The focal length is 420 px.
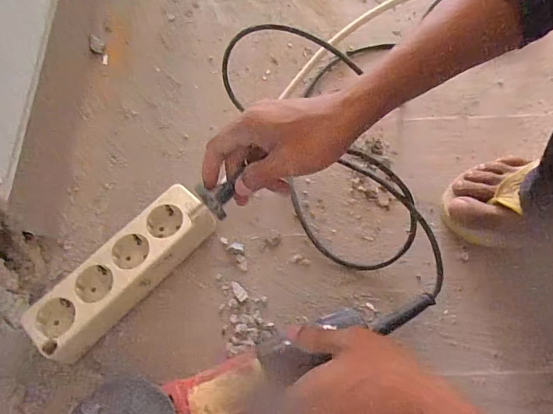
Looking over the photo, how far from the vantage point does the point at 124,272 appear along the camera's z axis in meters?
0.406

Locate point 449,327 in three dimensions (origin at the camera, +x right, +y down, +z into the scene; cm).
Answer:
(17.6, 12.3, 42.5)

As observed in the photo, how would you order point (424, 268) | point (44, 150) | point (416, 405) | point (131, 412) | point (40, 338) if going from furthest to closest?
point (44, 150), point (424, 268), point (40, 338), point (131, 412), point (416, 405)

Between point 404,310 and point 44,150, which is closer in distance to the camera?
point 404,310

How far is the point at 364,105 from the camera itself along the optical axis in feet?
1.030

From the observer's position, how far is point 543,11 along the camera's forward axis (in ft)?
0.997

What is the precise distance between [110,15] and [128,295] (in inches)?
16.33

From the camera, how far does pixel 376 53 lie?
1.872 ft

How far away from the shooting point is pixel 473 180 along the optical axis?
459mm

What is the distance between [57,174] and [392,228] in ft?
1.323

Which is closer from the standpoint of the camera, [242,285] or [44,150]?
[242,285]

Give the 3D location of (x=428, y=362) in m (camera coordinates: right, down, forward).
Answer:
(0.151, 0.154, 0.412)

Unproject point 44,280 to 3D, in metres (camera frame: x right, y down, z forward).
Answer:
(-0.247, 0.079, 0.443)

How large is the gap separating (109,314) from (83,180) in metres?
0.182

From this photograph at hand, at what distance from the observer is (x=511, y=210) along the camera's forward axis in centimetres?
42.7

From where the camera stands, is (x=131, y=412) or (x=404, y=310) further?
(x=404, y=310)

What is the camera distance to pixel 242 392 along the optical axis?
1.128 feet

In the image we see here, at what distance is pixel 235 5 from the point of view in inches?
24.36

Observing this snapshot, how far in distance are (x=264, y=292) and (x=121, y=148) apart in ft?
0.831

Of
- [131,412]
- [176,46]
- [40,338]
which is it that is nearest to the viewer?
[131,412]

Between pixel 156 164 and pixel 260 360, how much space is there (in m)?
0.275

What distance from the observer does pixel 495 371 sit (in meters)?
0.406

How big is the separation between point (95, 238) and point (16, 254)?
82 mm
